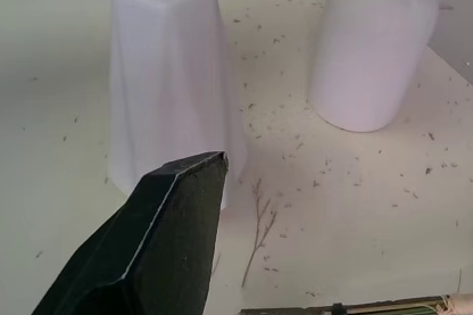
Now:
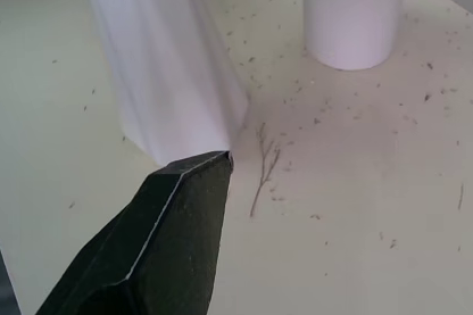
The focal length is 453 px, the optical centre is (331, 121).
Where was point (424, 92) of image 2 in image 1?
[425, 165]
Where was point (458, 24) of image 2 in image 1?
[459, 95]
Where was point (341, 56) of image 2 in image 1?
[346, 116]
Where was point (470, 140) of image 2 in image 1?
[468, 221]
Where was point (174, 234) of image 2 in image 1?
on the gripper
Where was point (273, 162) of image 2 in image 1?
[268, 225]
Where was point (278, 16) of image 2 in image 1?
[281, 61]
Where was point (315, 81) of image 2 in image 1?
[316, 138]
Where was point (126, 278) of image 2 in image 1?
on the gripper
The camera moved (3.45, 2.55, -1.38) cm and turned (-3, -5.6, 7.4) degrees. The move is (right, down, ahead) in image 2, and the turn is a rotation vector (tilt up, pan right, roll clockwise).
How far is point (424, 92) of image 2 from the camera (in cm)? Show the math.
Match in image 1: (425, 165)
Lens distortion: small
Without the rotation = (425, 165) rotated by (3, 5.6, -7.4) degrees = (475, 126)
Shift in x = 475 − 424 = 51 px
Pixels from centre = 475 − 331 = 144 px
Depth = (focal length × move right − pixels from centre × move ahead) ÷ shift = (453 × 3.45 − 144 × (-1.38)) ÷ 51 = (1562.85 − (-198.72)) ÷ 51 = 1761.57 ÷ 51 = 34.5 cm
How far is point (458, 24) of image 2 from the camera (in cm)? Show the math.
Match in image 1: (459, 95)
Lens distortion: small
Without the rotation = (459, 95) rotated by (3, 5.6, -7.4) degrees = (503, 50)
Shift in x = 503 − 458 = 45 px
Pixels from centre = 503 − 331 = 172 px
Depth = (focal length × move right − pixels from centre × move ahead) ÷ shift = (453 × 3.45 − 172 × (-1.38)) ÷ 45 = (1562.85 − (-237.36)) ÷ 45 = 1800.21 ÷ 45 = 40.0 cm
